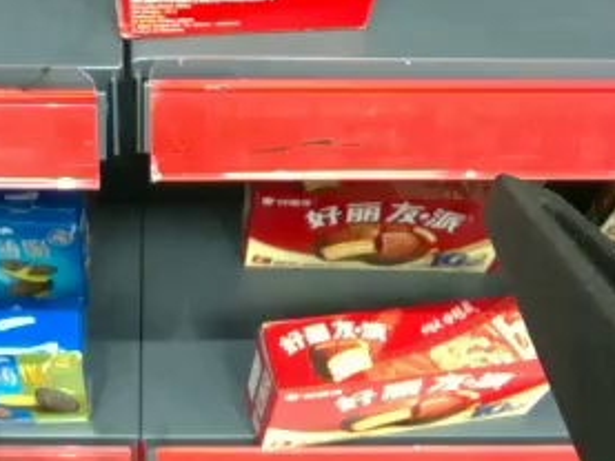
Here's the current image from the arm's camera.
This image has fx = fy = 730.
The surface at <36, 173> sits 0.27m from the camera.
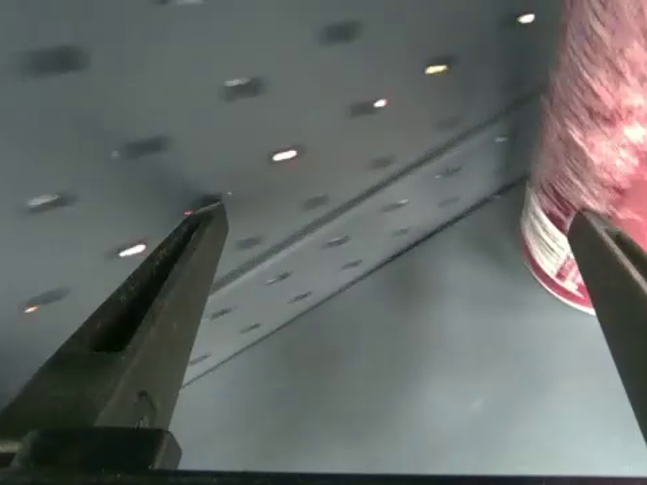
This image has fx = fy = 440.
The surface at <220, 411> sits 0.19m from the camera.
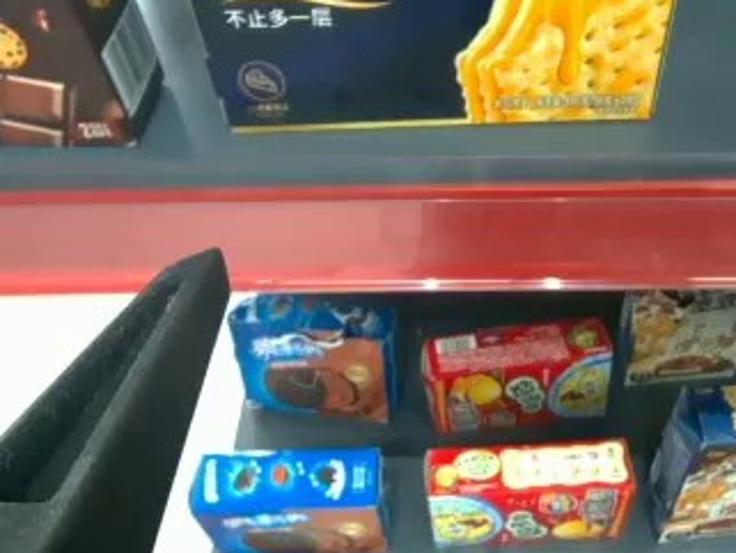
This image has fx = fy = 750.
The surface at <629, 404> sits 0.61m from the camera.
